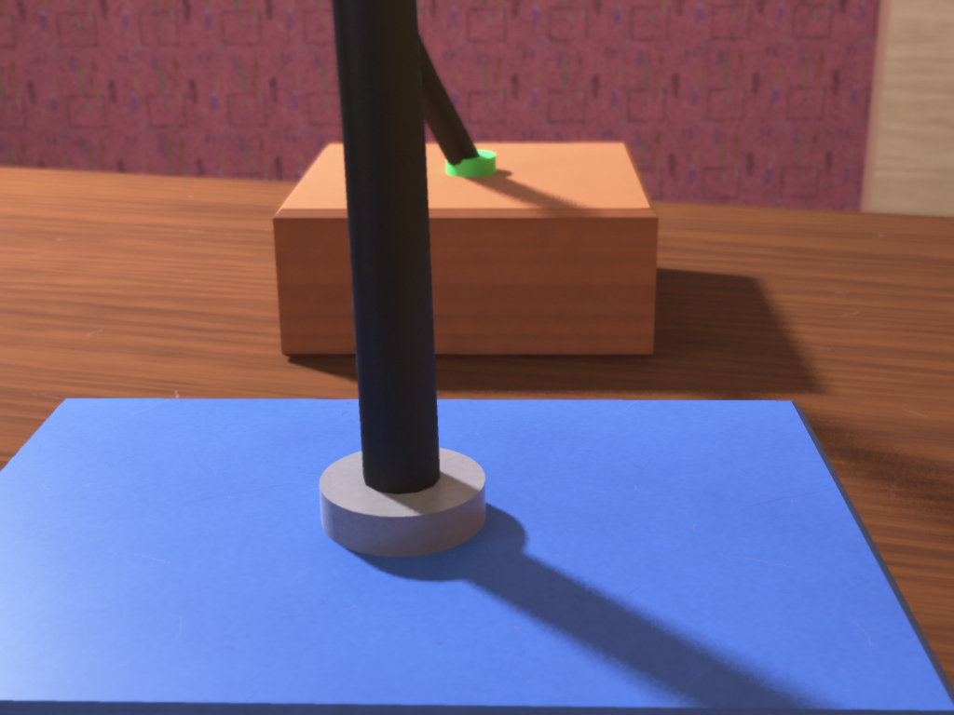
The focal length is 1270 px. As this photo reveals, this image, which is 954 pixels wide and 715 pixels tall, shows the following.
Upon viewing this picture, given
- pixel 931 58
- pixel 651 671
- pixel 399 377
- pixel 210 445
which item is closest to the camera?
pixel 651 671

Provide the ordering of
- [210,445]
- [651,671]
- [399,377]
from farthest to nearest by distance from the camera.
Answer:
[210,445]
[399,377]
[651,671]

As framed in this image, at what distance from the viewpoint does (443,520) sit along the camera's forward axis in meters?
0.142

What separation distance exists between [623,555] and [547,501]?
0.051 ft

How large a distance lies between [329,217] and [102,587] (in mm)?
196

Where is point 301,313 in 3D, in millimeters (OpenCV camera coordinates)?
(-46, -12, 331)

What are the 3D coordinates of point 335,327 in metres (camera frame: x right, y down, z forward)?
(-0.037, -0.008, 0.332)

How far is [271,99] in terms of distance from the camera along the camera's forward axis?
310.0cm

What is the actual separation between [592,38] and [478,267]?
284.8 centimetres

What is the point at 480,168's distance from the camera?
35.7 cm

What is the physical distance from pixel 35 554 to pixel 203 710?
38 mm

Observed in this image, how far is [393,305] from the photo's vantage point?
140 millimetres

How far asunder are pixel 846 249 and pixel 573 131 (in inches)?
108.43

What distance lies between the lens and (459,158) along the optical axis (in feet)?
1.165

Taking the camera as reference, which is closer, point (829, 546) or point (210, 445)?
point (829, 546)

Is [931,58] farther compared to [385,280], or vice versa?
[931,58]

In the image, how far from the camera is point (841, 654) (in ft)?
0.405

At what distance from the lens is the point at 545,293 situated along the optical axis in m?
0.327

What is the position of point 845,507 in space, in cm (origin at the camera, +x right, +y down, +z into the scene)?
(4.4, 1.8, 15.2)

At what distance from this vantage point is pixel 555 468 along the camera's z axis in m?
0.163

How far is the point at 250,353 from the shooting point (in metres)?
0.342

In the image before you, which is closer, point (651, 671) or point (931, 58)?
point (651, 671)

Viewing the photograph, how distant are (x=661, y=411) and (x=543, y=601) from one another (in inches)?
2.17
